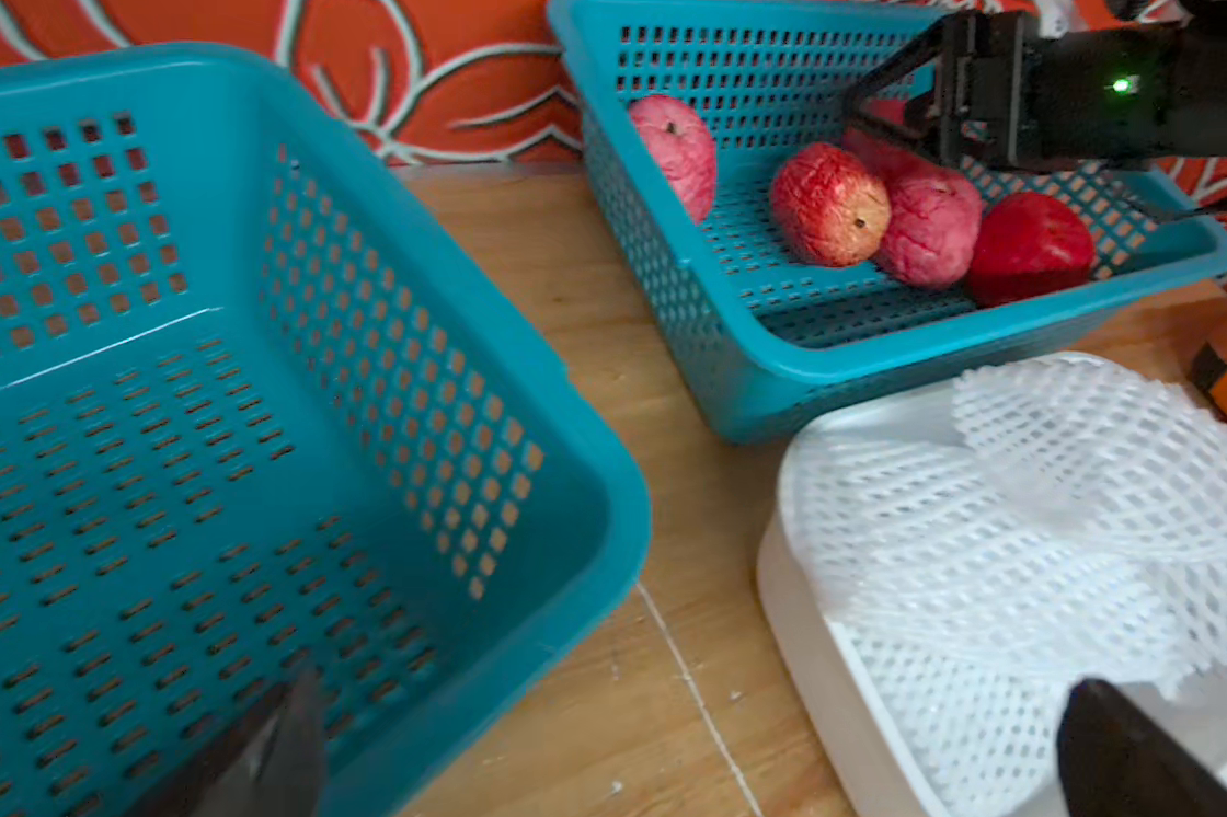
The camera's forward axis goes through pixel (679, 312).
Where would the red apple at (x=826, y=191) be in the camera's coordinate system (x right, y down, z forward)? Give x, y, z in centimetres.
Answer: (7.7, -6.0, 43.4)
